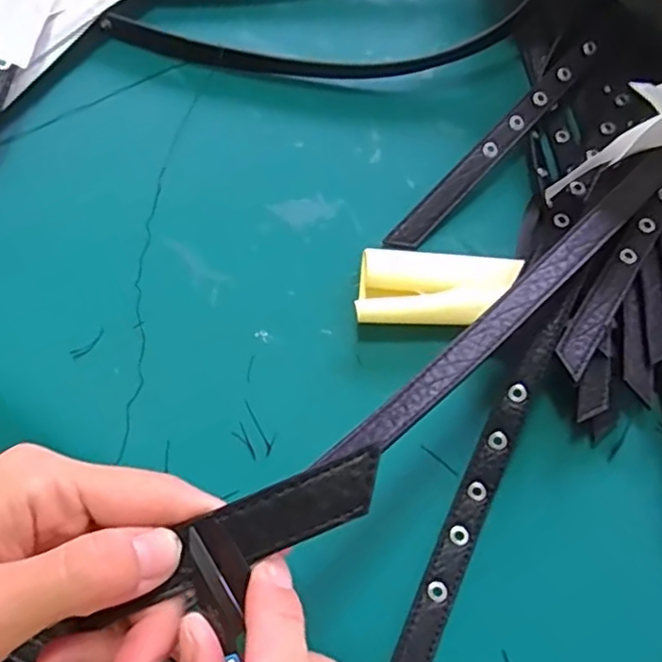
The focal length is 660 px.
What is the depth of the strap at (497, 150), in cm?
45.4
